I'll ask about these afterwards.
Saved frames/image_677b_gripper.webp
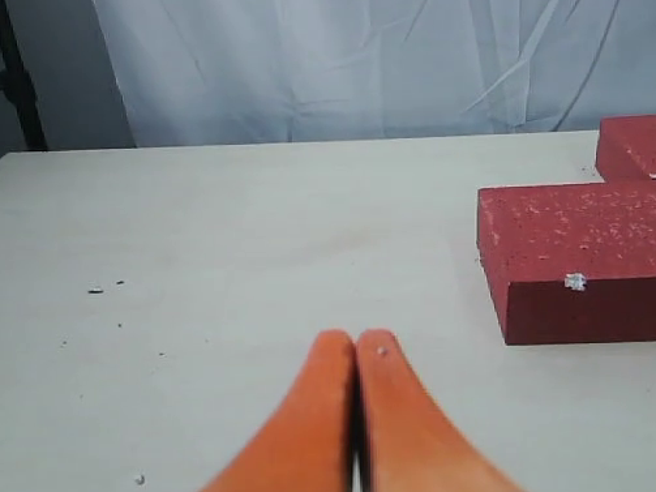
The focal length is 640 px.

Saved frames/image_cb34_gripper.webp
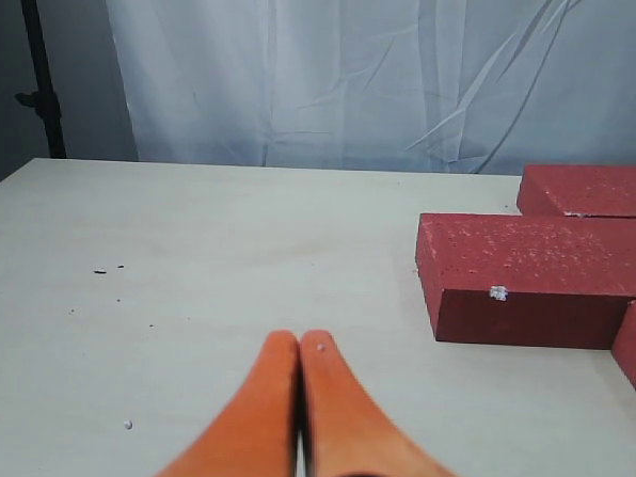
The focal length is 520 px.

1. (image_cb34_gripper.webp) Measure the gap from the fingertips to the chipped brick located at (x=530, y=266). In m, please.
Estimated at 0.335 metres.
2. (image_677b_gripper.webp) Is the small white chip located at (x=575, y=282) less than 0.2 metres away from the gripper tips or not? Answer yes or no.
no
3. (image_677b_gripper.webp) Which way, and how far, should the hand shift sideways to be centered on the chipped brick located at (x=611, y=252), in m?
My estimate is 0.162 metres to the right.
